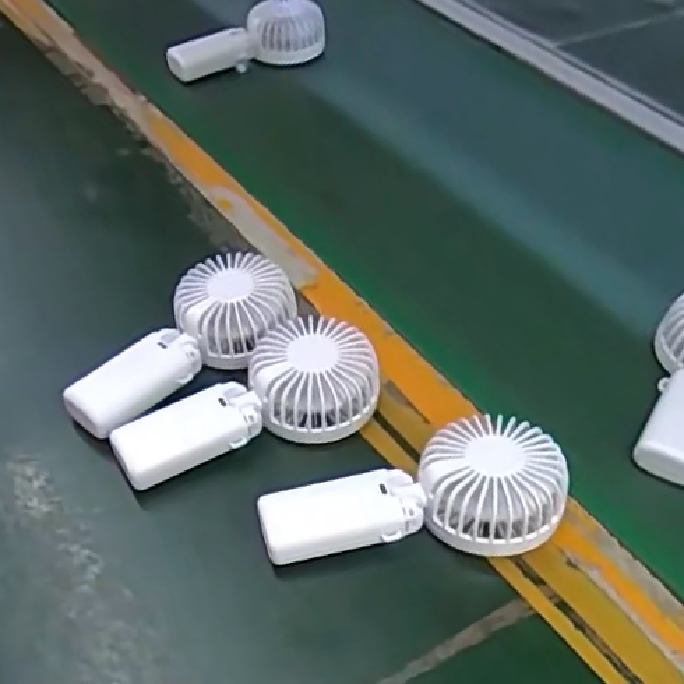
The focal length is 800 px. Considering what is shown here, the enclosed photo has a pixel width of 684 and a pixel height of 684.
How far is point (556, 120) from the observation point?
81.2cm

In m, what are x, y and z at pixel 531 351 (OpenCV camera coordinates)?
(0.163, 0.012, 0.723)

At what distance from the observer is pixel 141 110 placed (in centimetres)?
84.2

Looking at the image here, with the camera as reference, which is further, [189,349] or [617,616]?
[189,349]

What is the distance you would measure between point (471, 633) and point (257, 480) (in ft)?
0.54

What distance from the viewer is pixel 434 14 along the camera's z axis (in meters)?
1.03

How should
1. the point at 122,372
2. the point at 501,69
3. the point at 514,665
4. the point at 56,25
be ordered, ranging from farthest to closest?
1. the point at 56,25
2. the point at 501,69
3. the point at 122,372
4. the point at 514,665

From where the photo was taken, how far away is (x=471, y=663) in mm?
426

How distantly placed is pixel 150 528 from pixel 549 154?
0.52 meters

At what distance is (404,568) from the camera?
0.47 meters

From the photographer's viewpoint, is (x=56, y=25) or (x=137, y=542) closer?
(x=137, y=542)

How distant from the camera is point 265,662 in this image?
0.41m

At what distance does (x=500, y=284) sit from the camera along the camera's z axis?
767 mm

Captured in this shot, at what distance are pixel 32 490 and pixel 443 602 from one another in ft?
0.87

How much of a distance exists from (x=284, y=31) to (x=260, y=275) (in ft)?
1.49

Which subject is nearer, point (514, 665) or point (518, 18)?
point (514, 665)

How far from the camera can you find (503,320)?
75.0 centimetres

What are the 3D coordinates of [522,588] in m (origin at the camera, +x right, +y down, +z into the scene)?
(0.105, 0.145, 0.460)

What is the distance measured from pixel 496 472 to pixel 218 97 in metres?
0.60

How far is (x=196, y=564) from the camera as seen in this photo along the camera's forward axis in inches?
17.97

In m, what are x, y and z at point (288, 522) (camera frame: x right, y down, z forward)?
(-0.032, 0.107, 0.458)

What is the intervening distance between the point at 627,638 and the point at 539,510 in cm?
8.6

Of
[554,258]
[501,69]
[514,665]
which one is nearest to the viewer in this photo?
[514,665]
